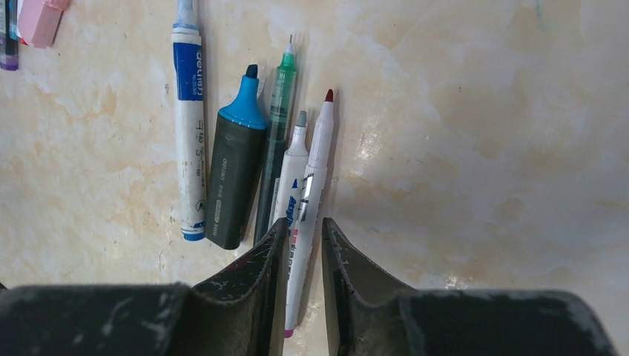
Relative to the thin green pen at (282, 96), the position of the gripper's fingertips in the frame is lower.
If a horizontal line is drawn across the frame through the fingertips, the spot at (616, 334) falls below it.
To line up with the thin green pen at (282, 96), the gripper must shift left.
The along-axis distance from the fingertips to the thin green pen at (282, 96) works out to 4 centimeters.
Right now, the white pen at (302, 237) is 1 centimeter from the gripper tips.
